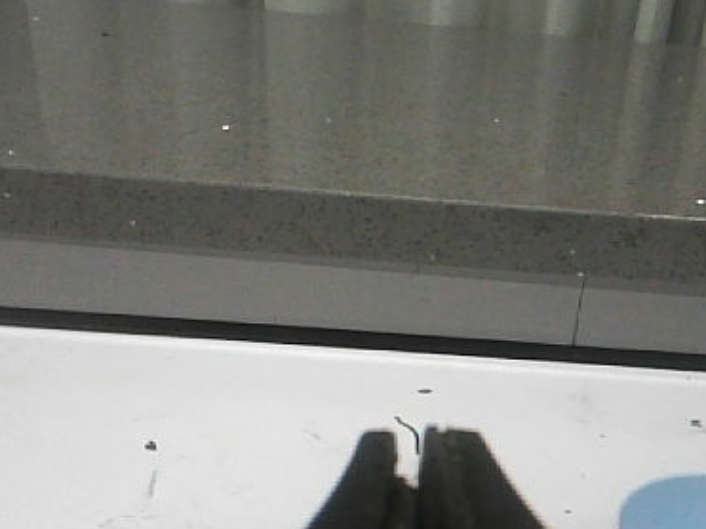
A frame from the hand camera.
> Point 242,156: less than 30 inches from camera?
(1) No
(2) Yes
2
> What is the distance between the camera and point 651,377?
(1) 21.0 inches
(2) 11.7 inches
1
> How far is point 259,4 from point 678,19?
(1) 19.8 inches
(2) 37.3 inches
1
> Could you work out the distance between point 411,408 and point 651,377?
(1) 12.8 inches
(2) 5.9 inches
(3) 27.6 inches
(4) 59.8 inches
2
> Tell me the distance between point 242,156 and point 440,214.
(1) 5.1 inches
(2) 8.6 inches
1
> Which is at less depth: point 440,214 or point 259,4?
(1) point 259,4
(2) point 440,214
2
